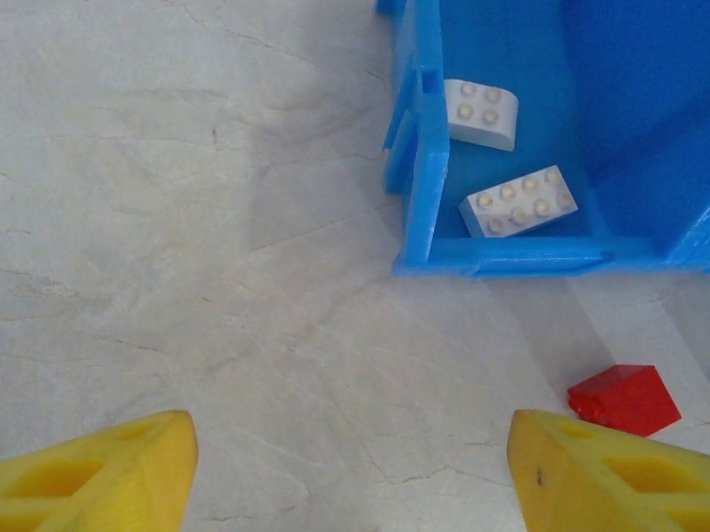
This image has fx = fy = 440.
Question: distance from camera to the spot at pixel (128, 393)?
Options: 5.2 cm | 25.0 cm | 14.8 cm | 8.7 cm
Answer: 25.0 cm

Question: Of the spot at pixel (446, 285) and the spot at pixel (564, 21), which has the smaller depth?
Options: the spot at pixel (446, 285) | the spot at pixel (564, 21)
Answer: the spot at pixel (446, 285)

Question: What's the length of the vector from the spot at pixel (313, 65) to the spot at pixel (229, 286)?
Options: 16.3 cm | 7.6 cm
Answer: 16.3 cm

Question: What is the distance between the camera and the spot at pixel (61, 23)?
Options: 20.5 cm | 29.4 cm
Answer: 29.4 cm

Question: Tell me the distance from the camera to the spot at pixel (374, 267).
Options: 27.8 cm | 58.0 cm
Answer: 27.8 cm

